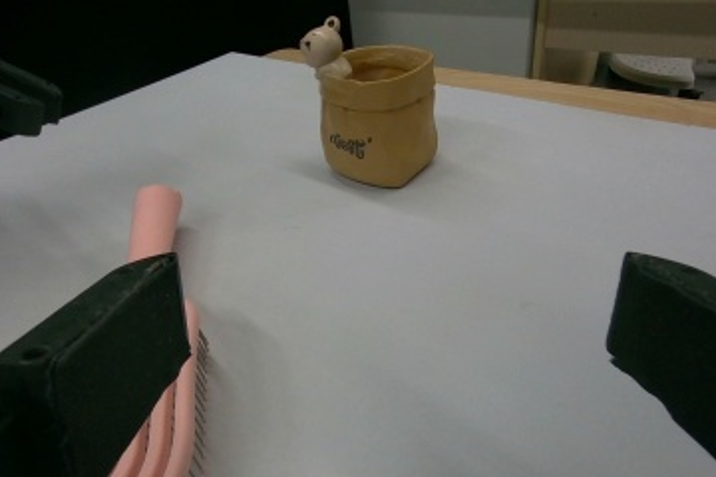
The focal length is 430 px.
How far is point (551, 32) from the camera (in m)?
1.313
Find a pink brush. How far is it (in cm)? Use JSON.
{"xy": [160, 454], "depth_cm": 16.0}
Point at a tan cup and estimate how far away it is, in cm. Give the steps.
Location: (376, 116)
Edge pixels: (323, 116), (432, 116)
Size in the image = 432 - 323 = 109 px
Actual size ≈ 7.4 cm
Distance from the camera = focal length · actual size / size in the image = 430 · 7.4 / 109 = 29.2 cm
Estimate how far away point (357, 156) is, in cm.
29.3
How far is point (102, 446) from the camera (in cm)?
6.3
